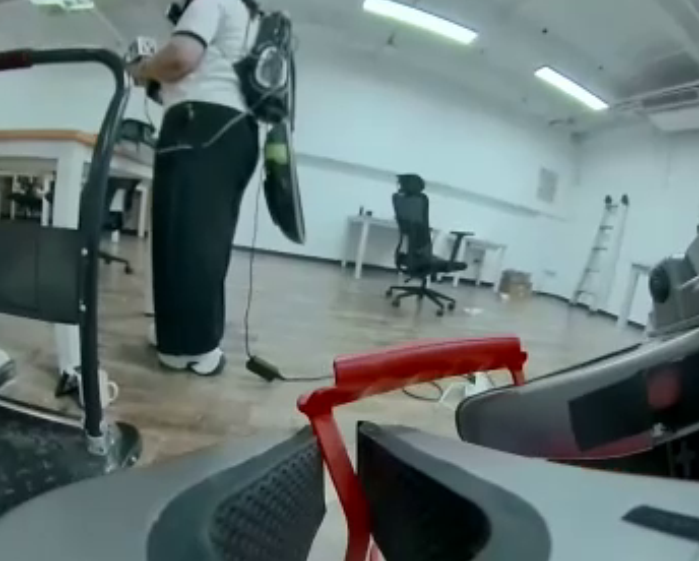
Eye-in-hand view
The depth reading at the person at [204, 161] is 2.6 feet.
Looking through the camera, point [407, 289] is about 9.4 feet away.
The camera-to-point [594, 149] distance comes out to 14.1 feet.
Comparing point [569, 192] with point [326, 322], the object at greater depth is point [569, 192].
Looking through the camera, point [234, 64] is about 2.6 feet away.
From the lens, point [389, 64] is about 12.3 feet away.
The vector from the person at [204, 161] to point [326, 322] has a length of 4.0 feet.
